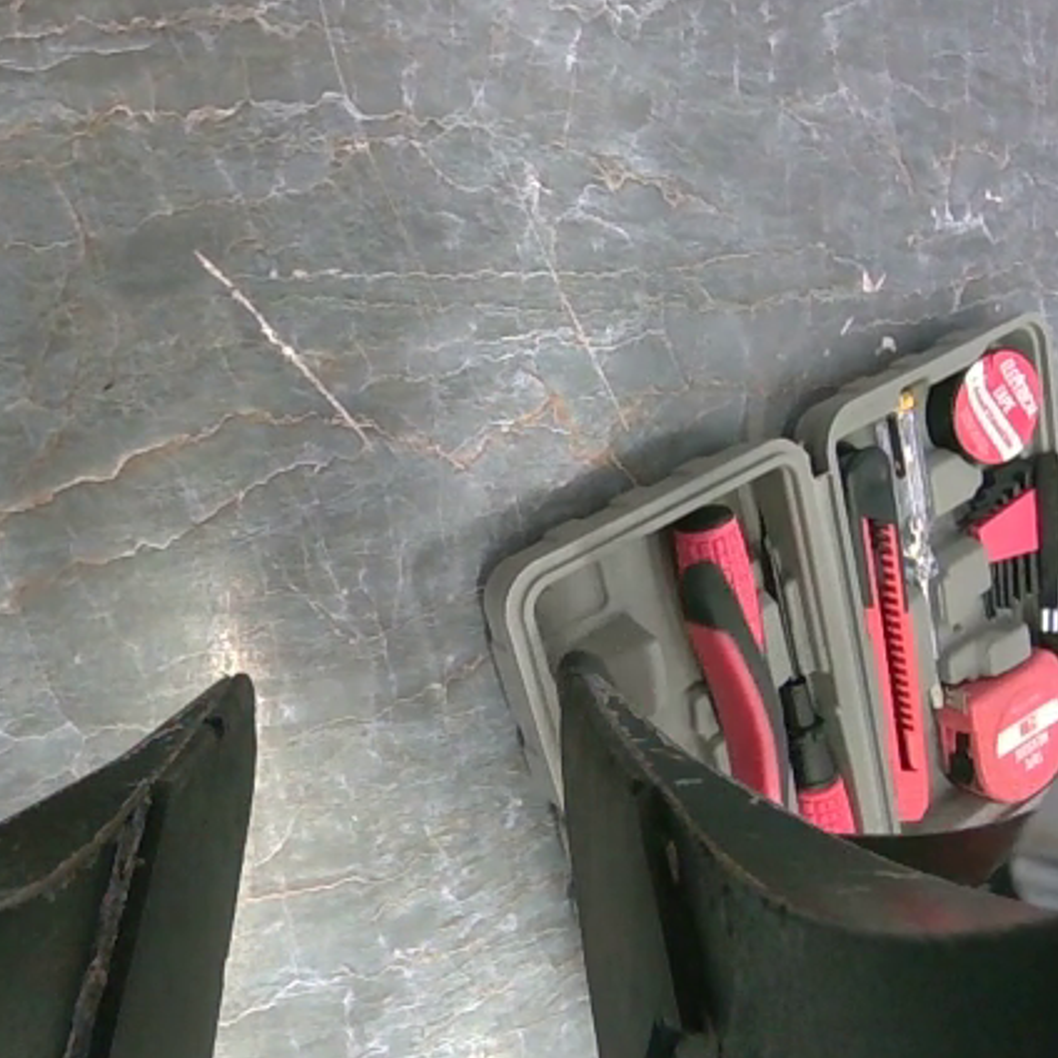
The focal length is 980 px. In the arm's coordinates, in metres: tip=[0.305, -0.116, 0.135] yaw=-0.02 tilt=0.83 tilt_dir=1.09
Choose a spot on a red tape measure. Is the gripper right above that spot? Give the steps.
Red tape measure: pixel (1004, 724)
Where the gripper would land: (202, 591)
Error right in the image ≈ 0.313 m
Error up in the image ≈ -0.073 m
Image right, in the arm's axes = (cos(yaw), sin(yaw)) = (cos(-0.02), sin(-0.02)) = (1.000, -0.020)
Image up, in the arm's axes = (-sin(yaw), cos(yaw)) = (0.020, 1.000)
Move = error right × image right + error up × image up = 0.313 × (1.000, -0.020) + (-0.073) × (0.020, 1.000) = (0.312, -0.079) m
New position = tip + move = (0.305, -0.116) + (0.312, -0.079) = (0.617, -0.195) m
Length of the move = √(0.312² + (-0.079)²) = 0.322 m
Lined up (within 0.02 m)? 0.322 ≥ 0.02, so no
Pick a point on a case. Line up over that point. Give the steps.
Case: pixel (535, 625)
Where the gripper would land: (202, 591)
Error right in the image ≈ 0.091 m
Error up in the image ≈ -0.013 m
Image right, in the arm's axes = (cos(yaw), sin(yaw)) = (cos(-0.02), sin(-0.02)) = (1.000, -0.020)
Image up, in the arm's axes = (-sin(yaw), cos(yaw)) = (0.020, 1.000)
Move = error right × image right + error up × image up = 0.091 × (1.000, -0.020) + (-0.013) × (0.020, 1.000) = (0.091, -0.015) m
New position = tip + move = (0.305, -0.116) + (0.091, -0.015) = (0.396, -0.131) m
Length of the move = √(0.091² + (-0.015)²) = 0.092 m
Lined up before the move (within 0.02 m)? 0.092 ≥ 0.02, so no
